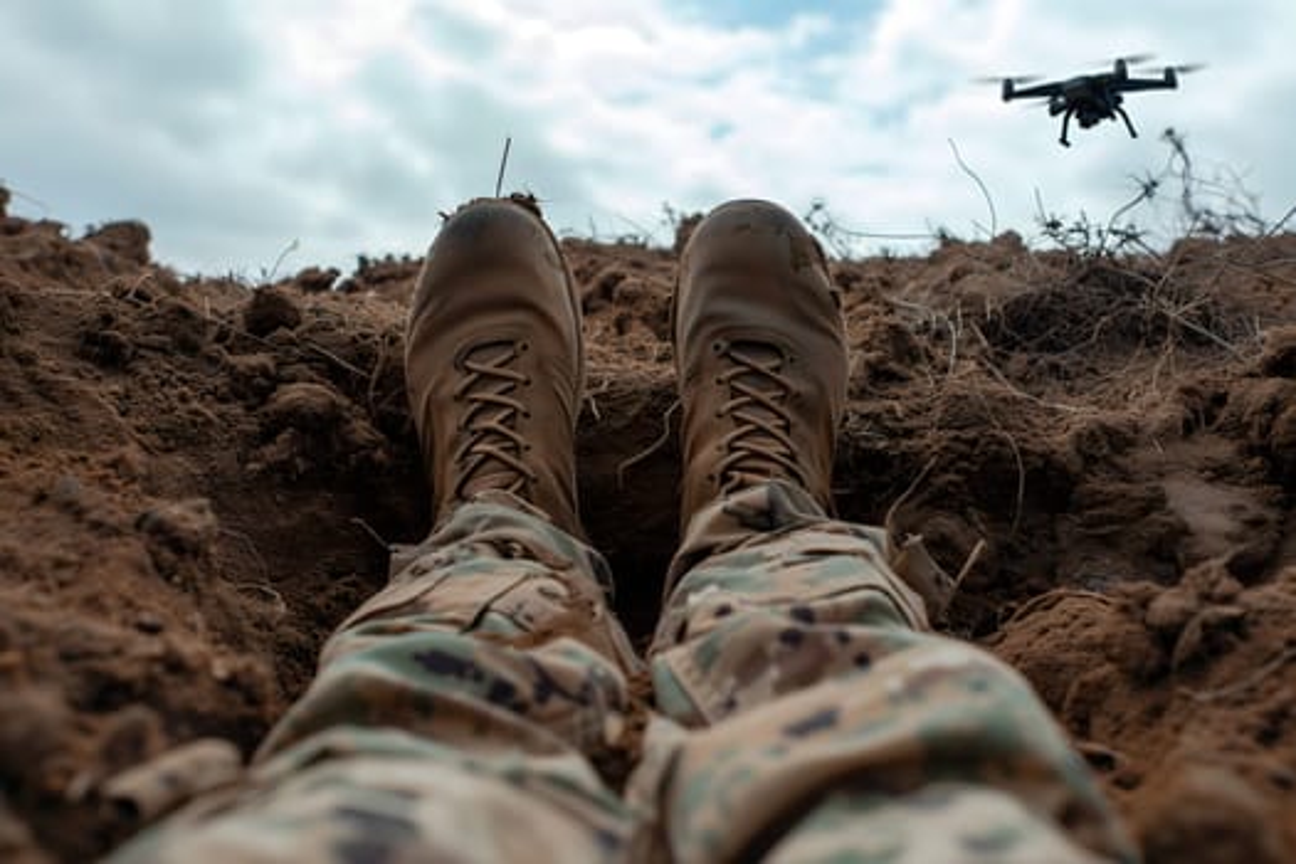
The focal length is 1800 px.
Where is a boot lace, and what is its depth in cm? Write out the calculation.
Location: (492, 420)
Edges: (490, 487), (492, 344)
Size in pixels = √((492 - 490)² + (487 - 344)²) = 143 px
True size ≈ 9.4 cm
Distance = focal length × true size / size in pixels = 1800 × 9.4 / 143 = 118.3 cm
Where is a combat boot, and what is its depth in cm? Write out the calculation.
Location: (497, 361)
Edges: (487, 201), (504, 490)
Size in pixels = √((504 - 487)² + (490 - 201)²) = 289 px
True size ≈ 19.9 cm
Distance = focal length × true size / size in pixels = 1800 × 19.9 / 289 = 123.9 cm
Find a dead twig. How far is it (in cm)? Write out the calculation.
Location: (1055, 601)
Edges: (1003, 623), (1107, 596)
Size in pixels = √((1107 - 1003)² + (623 - 596)²) = 107 px
True size ≈ 6.4 cm
Distance = focal length × true size / size in pixels = 1800 × 6.4 / 107 = 107.7 cm
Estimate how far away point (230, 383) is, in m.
1.235
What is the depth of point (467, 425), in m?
1.187
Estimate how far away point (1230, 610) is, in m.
0.913
